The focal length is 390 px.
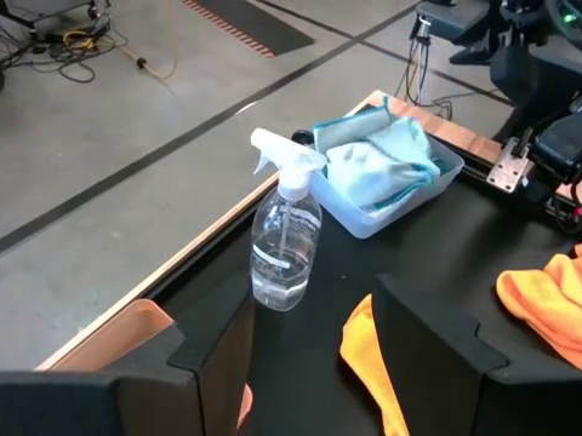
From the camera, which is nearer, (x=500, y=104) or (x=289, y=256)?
(x=289, y=256)

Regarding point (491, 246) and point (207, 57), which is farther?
point (207, 57)

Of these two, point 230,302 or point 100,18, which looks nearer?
point 230,302

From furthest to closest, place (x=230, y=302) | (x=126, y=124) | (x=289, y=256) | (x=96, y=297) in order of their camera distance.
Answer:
(x=126, y=124) → (x=96, y=297) → (x=289, y=256) → (x=230, y=302)

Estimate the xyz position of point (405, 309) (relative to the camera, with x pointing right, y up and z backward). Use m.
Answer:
(0.024, -0.019, -0.084)

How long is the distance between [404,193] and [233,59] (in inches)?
96.38

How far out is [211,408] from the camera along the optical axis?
0.06m

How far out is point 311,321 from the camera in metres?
0.55

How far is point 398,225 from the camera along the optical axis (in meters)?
0.69

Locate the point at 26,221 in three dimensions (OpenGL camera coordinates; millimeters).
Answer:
(-1146, -13, -1649)

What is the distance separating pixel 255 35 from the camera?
3045mm

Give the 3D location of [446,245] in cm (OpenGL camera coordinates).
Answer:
(26.1, -4.6, -66.6)

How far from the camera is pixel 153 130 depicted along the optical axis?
7.060ft

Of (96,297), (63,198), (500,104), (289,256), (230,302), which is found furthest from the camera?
(500,104)

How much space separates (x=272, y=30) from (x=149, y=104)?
1.36m

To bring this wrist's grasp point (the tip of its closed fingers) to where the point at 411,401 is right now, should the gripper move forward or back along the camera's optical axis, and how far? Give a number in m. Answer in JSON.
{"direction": "back", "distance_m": 0.027}

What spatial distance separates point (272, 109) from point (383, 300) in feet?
7.90

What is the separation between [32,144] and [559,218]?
2.24 m

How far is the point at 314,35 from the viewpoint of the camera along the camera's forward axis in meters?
3.16

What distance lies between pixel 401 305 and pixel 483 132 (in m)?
2.70

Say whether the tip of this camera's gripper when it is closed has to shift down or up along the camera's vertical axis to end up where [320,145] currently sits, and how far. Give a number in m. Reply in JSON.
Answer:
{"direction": "up", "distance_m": 0.146}

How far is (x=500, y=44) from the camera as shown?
469 millimetres

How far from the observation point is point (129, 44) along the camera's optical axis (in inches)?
107.88

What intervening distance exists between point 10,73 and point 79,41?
51.8 centimetres

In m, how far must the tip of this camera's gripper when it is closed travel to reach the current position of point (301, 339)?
0.44

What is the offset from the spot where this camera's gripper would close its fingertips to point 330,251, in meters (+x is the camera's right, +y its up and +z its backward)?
(0.056, -0.033, -0.522)

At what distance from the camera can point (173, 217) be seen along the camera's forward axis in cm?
174.4
